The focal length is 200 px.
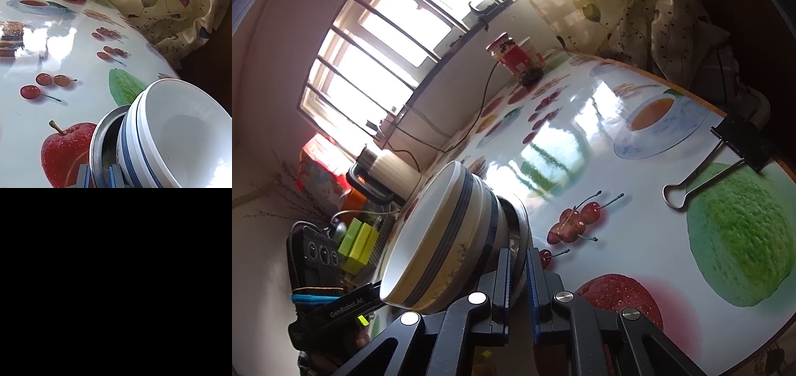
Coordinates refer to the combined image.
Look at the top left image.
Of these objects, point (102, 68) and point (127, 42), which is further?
point (127, 42)

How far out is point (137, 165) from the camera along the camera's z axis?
99 millimetres

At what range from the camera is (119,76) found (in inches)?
11.13

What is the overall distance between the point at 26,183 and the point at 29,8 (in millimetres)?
285

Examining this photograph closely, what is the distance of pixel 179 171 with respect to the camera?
15.6 cm

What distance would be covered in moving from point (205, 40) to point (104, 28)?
16.95 inches

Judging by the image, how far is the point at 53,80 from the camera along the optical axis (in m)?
0.211

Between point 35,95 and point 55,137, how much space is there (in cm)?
4.9

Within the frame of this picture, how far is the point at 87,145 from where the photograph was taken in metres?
0.178

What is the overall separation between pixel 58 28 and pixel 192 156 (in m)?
0.256

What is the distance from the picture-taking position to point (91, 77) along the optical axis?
24.8 centimetres

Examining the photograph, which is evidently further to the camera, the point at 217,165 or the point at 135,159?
the point at 217,165

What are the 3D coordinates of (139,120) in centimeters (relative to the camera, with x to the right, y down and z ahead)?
(1.3, 1.4, 10.7)

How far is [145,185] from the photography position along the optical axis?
95mm

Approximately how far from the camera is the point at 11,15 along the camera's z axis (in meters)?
0.257

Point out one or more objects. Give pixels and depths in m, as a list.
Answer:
- metal dish [99,142]: 0.130 m
- table [1,31]: 0.222 m

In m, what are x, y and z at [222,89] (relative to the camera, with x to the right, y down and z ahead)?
(0.547, -0.038, 0.922)

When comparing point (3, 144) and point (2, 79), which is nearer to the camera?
point (3, 144)
